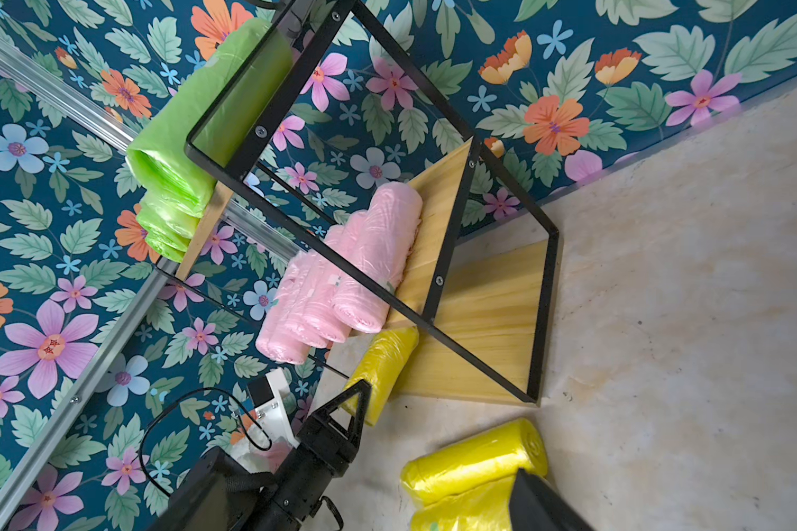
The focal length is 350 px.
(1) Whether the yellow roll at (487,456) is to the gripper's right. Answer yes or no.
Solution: yes
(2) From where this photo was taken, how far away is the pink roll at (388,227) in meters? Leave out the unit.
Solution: 0.327
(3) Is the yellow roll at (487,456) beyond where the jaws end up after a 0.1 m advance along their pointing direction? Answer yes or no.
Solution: yes
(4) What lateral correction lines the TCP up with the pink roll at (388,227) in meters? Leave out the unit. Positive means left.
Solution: -0.026
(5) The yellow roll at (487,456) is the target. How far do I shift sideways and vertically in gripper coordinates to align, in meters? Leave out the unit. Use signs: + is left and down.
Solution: [-0.116, 0.182]
